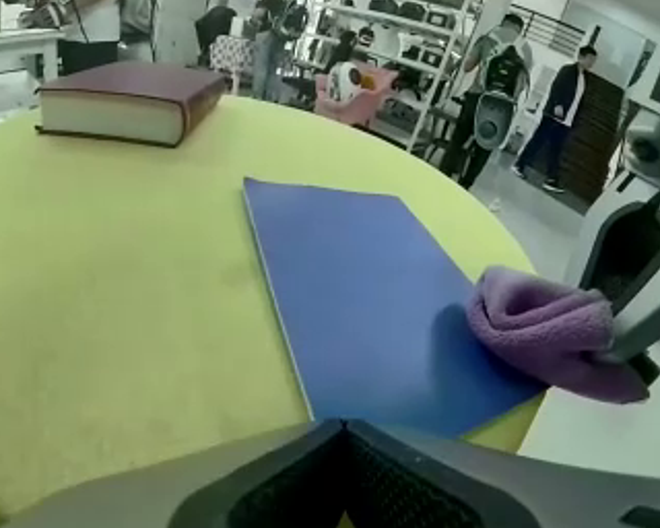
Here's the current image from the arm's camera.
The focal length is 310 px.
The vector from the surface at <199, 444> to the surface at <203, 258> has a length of 11 centimeters.
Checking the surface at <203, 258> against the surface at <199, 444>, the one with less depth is the surface at <199, 444>.
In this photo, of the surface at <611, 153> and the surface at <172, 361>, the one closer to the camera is the surface at <172, 361>.
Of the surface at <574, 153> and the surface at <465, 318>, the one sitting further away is the surface at <574, 153>.
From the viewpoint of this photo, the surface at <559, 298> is 15 centimeters away.
